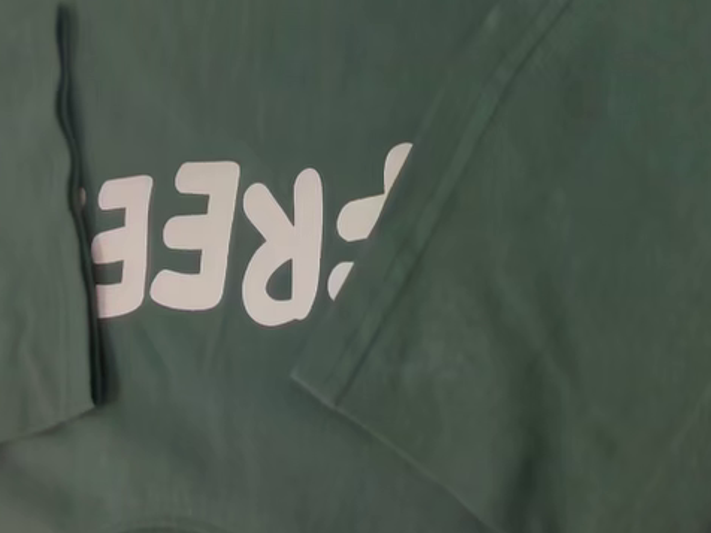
Measured from the camera, the closer of the sleeve hem at column 429, row 230 and pixel column 121, row 176 is the sleeve hem at column 429, row 230.
The range from the camera to pixel column 6, row 447 is 35 cm.
The scene depth at pixel column 200, row 496 is 29 cm.
The depth of pixel column 547, row 339 is 23 cm.
In this image, the depth of pixel column 514, row 244 is roughly 24 cm.
The distance from pixel column 547, row 339 to pixel column 296, row 147 is 11 cm.
The camera is separated from pixel column 133, row 366 by 32 cm.
